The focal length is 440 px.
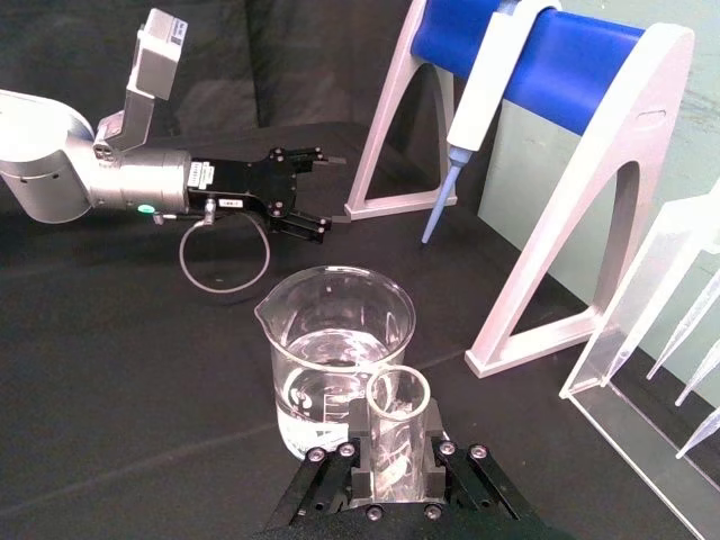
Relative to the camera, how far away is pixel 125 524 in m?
0.279

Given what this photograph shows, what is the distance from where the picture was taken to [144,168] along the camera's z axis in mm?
375

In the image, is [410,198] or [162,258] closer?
[162,258]

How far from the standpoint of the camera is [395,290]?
0.296 m

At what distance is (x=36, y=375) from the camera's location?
360 mm

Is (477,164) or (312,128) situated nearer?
(312,128)

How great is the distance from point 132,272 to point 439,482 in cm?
42.8

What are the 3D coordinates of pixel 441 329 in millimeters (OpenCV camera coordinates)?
(83, 58, 444)

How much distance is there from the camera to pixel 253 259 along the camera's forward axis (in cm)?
49.8

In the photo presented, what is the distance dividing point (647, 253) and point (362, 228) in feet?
1.124

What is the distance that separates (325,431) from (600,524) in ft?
0.656

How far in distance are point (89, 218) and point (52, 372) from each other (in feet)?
0.805

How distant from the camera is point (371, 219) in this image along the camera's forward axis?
0.588 meters

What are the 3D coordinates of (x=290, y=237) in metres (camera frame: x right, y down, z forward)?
(-0.083, -0.040, 0.539)

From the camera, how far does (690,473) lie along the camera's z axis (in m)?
0.326

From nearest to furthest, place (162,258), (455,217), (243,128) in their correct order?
(162,258)
(455,217)
(243,128)

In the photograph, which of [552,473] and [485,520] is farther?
[552,473]

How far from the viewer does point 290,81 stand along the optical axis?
791 millimetres

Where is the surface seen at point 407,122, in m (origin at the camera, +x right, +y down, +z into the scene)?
(0.096, -0.292, 0.868)

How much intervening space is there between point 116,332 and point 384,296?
0.853 ft

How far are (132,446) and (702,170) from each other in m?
0.736

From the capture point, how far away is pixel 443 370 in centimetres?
40.1

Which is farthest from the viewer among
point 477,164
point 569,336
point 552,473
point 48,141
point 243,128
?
point 477,164
